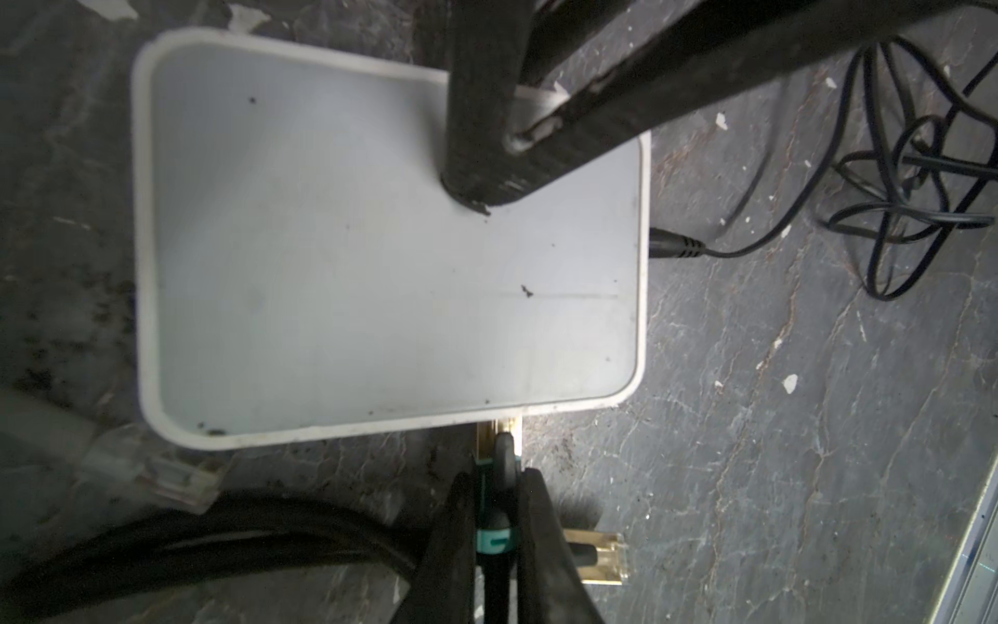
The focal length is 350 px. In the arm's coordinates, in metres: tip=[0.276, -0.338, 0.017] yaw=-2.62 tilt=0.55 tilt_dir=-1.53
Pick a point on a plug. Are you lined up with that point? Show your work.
Plug: at (503, 459)
Where the gripper would land: (494, 498)
Gap right in the image ≈ 0.000 m
Gap up in the image ≈ 0.013 m
Image right, in the arm's axes = (cos(yaw), sin(yaw)) = (cos(-2.62), sin(-2.62)) = (-0.867, -0.498)
Image up, in the arm's axes = (-sin(yaw), cos(yaw)) = (0.498, -0.867)
Move = gap right × image right + gap up × image up = 0.000 × (-0.867, -0.498) + 0.013 × (0.498, -0.867) = (0.006, -0.011) m
New position = tip + move = (0.276, -0.338) + (0.006, -0.011) = (0.282, -0.349) m
Distance to move = √(0.006² + (-0.011)²) = 0.013 m
Lined up (within 0.02 m)? 0.013 < 0.02, so yes
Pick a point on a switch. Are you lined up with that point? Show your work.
Switch: at (324, 243)
Where the gripper would land: (494, 498)
Gap right in the image ≈ -0.039 m
Gap up in the image ≈ 0.061 m
Image right, in the arm's axes = (cos(yaw), sin(yaw)) = (cos(-2.62), sin(-2.62)) = (-0.867, -0.498)
Image up, in the arm's axes = (-sin(yaw), cos(yaw)) = (0.498, -0.867)
Move = gap right × image right + gap up × image up = -0.039 × (-0.867, -0.498) + 0.061 × (0.498, -0.867) = (0.064, -0.033) m
New position = tip + move = (0.276, -0.338) + (0.064, -0.033) = (0.340, -0.371) m
Distance to move = √(0.064² + (-0.033)²) = 0.072 m
Lined up (within 0.02 m)? 0.072 ≥ 0.02, so no
